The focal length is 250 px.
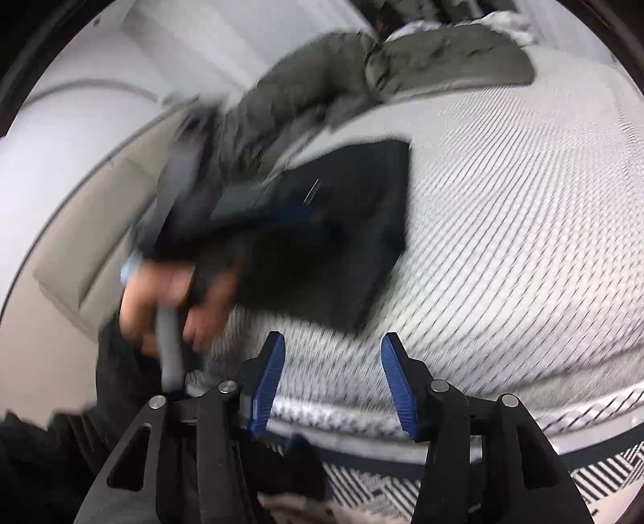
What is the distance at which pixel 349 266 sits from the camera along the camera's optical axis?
0.198 m

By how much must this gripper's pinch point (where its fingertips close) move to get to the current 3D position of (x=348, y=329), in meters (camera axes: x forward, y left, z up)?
(0.047, -0.011, -0.001)

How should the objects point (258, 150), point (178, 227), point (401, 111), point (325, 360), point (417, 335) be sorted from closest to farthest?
1. point (178, 227)
2. point (417, 335)
3. point (325, 360)
4. point (401, 111)
5. point (258, 150)

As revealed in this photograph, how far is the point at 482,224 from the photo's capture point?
162 millimetres

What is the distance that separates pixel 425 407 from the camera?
0.228 ft

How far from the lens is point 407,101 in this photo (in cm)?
49.7

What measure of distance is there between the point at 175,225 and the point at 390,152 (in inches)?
9.74

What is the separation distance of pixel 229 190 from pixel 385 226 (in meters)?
0.123

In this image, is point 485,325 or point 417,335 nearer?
point 485,325

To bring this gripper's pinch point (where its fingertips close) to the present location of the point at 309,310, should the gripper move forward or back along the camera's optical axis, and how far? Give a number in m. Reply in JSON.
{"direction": "forward", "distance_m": 0.078}

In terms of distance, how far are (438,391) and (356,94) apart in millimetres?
785

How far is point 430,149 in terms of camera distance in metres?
0.277

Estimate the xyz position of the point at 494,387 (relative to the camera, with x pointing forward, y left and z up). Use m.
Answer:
(0.100, -0.085, -0.057)

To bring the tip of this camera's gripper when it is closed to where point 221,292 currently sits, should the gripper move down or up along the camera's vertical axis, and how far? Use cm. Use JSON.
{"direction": "up", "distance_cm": 2.7}

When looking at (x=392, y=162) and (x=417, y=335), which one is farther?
(x=392, y=162)

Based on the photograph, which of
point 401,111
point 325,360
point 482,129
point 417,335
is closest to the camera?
point 417,335

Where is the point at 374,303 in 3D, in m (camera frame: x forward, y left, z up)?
(0.180, -0.031, -0.019)

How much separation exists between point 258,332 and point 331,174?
20.1 centimetres

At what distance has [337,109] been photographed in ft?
2.079

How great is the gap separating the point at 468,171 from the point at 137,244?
0.286 metres

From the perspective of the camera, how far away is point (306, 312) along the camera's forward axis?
0.209 metres

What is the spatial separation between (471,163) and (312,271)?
20.1 centimetres

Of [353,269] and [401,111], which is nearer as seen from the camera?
[353,269]

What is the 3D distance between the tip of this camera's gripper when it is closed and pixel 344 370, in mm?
46

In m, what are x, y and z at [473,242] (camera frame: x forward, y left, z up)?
(0.158, -0.102, 0.026)

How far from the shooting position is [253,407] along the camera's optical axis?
0.227ft

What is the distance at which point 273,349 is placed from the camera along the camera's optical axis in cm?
9.8
